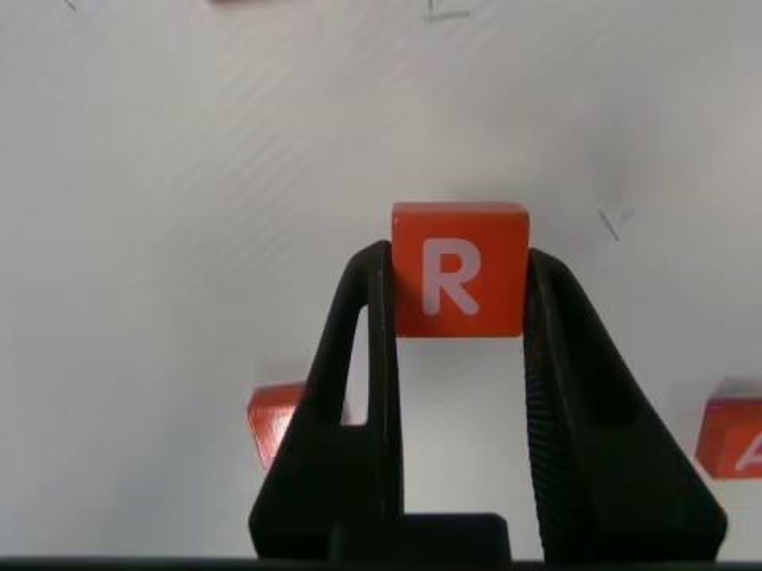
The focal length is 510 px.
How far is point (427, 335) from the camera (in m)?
0.124
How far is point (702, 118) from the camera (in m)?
0.168
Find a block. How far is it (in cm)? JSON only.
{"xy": [459, 240], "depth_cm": 11.6}
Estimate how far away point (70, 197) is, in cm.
17.2
